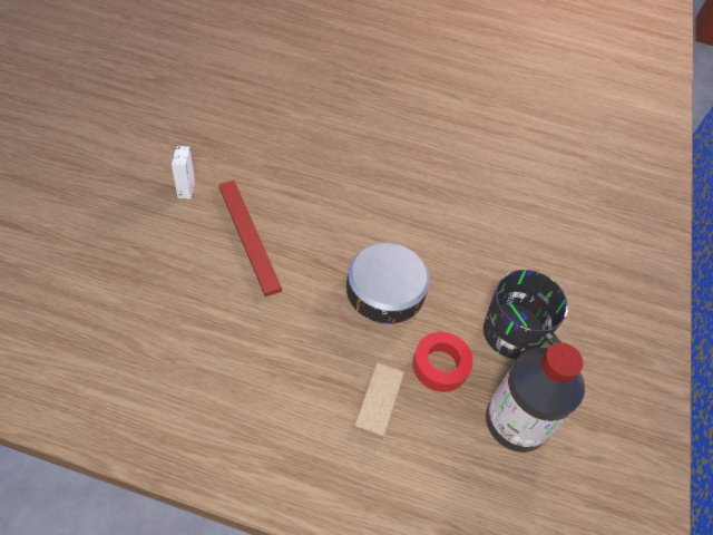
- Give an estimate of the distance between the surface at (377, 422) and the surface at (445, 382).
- ~7.6cm.
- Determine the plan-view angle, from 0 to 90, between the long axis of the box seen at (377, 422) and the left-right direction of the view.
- ~72 deg.
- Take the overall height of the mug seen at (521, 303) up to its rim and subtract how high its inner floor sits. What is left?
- ~5.8cm.
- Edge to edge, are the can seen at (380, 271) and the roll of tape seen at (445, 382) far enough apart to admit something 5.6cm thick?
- No.
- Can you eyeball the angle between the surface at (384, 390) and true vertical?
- ~90 deg.
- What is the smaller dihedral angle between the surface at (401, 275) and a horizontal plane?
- ~0 deg.
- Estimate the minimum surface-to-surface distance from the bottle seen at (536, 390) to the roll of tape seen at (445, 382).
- ~3.0cm.
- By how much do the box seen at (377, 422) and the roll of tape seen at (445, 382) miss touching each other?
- ~1.2cm.
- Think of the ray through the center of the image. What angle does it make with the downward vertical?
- ~35 deg.
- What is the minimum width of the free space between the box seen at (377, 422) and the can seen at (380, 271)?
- ~4.7cm.
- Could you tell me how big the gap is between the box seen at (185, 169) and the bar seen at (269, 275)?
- ~2.9cm.
